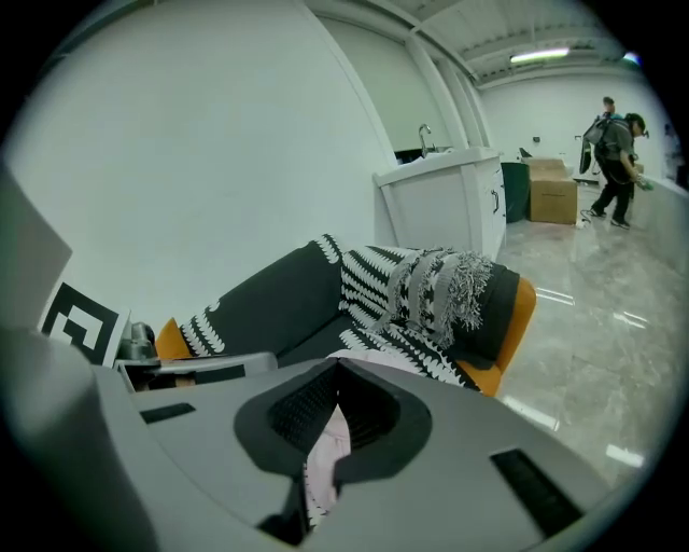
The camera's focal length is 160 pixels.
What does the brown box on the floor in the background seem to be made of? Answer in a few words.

Brown cardboard

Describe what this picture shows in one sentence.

A fisheye view over a grey gripper shows a dark seat with orange sides and black-and-white patterned fabric draped over it, in a white room with a sink and a person with a backpack in the background.

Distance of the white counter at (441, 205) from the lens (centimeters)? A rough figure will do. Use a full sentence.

From the viewpoint of this photo, the white counter at (441, 205) is 58 cm away.

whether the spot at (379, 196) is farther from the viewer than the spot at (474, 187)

yep

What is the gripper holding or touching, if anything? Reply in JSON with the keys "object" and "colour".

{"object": "cloth", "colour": "pale pink"}

